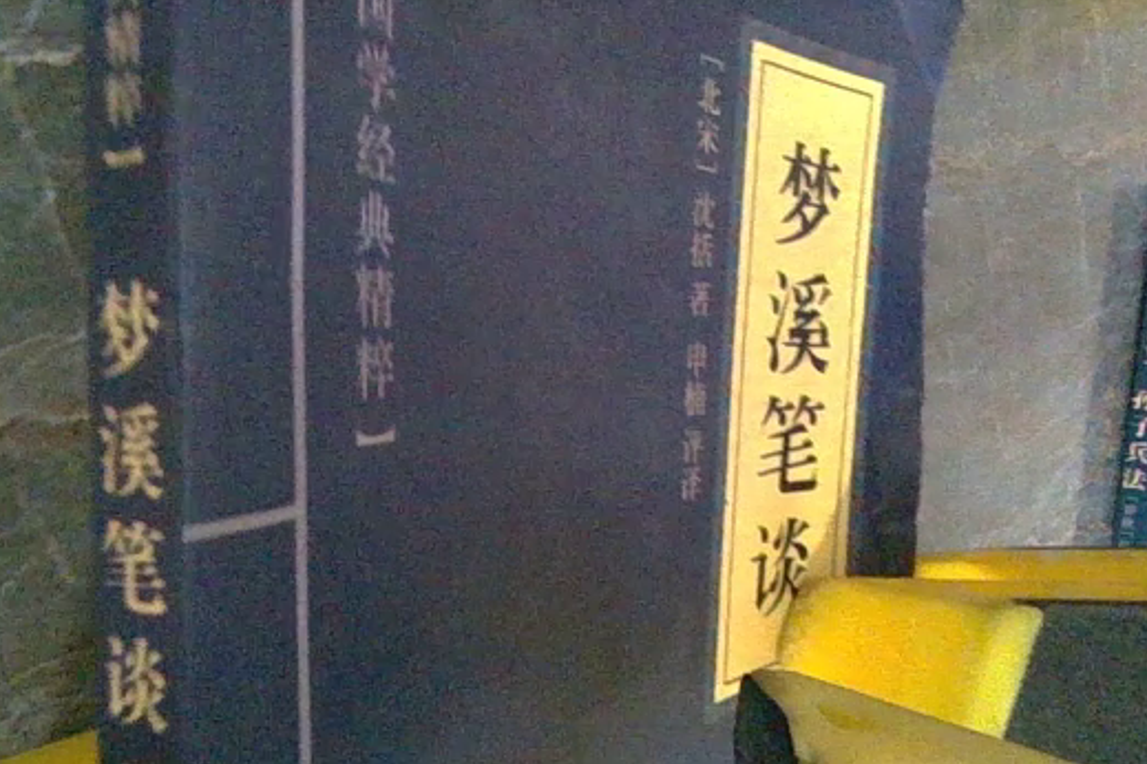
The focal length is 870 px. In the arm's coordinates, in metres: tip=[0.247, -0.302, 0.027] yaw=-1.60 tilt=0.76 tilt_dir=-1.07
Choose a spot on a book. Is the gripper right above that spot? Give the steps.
Book: pixel (511, 182)
Going straight down, the gripper lands at: (491, 705)
Offset right in the picture: about 0.003 m
Offset up in the picture: about 0.057 m
Picture right, in the arm's axes = (cos(yaw), sin(yaw)) = (cos(-1.60), sin(-1.60)) = (-0.029, -1.000)
Picture up, in the arm's axes = (-sin(yaw), cos(yaw)) = (1.000, -0.029)
Move = offset right * picture right + offset up * picture up = 0.003 * (-0.029, -1.000) + 0.057 * (1.000, -0.029) = (0.057, -0.005) m
Target = tip + move = (0.247, -0.302) + (0.057, -0.005) = (0.304, -0.307) m
Distance to move = sqrt(0.057^2 + (-0.005)^2) = 0.057 m
Lined up (within 0.02 m)? 0.057 >= 0.02, so no
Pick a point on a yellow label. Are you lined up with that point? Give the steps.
Yellow label: pixel (816, 115)
Going straight down, the gripper lands at: (491, 705)
Offset right in the picture: about 0.065 m
Offset up in the picture: about 0.073 m
Picture right, in the arm's axes = (cos(yaw), sin(yaw)) = (cos(-1.60), sin(-1.60)) = (-0.029, -1.000)
Picture up, in the arm's axes = (-sin(yaw), cos(yaw)) = (1.000, -0.029)
Move = offset right * picture right + offset up * picture up = 0.065 * (-0.029, -1.000) + 0.073 * (1.000, -0.029) = (0.071, -0.067) m
Target = tip + move = (0.247, -0.302) + (0.071, -0.067) = (0.318, -0.369) m
Distance to move = sqrt(0.071^2 + (-0.067)^2) = 0.098 m
Lined up (within 0.02 m)? 0.098 >= 0.02, so no
